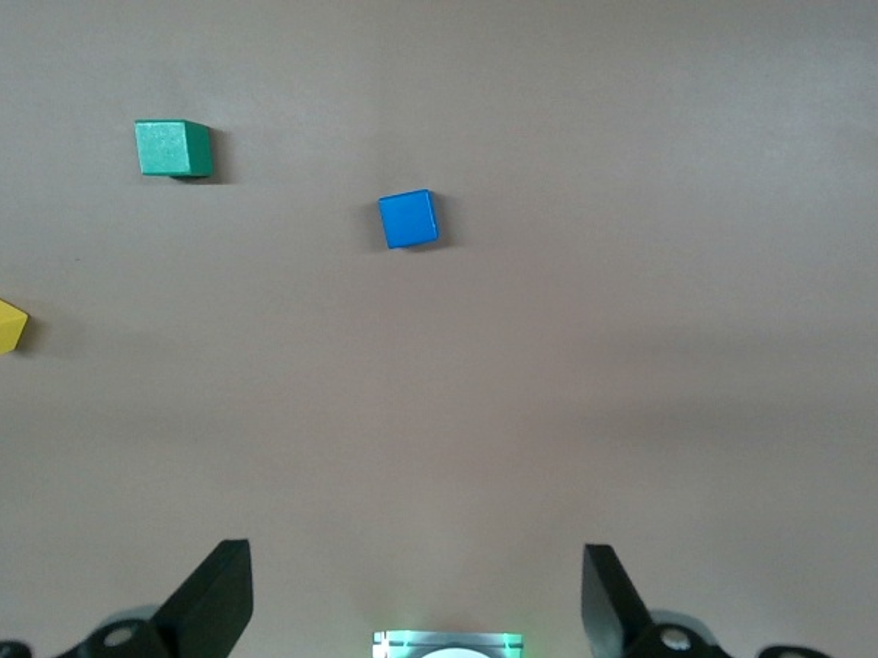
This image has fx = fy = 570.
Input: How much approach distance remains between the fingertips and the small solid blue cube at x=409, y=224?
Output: 405 millimeters or so.
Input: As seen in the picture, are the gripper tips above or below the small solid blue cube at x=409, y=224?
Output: In the picture, the gripper tips are below the small solid blue cube at x=409, y=224.
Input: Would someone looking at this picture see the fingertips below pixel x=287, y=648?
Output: No.
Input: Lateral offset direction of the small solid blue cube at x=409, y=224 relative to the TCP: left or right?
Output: left
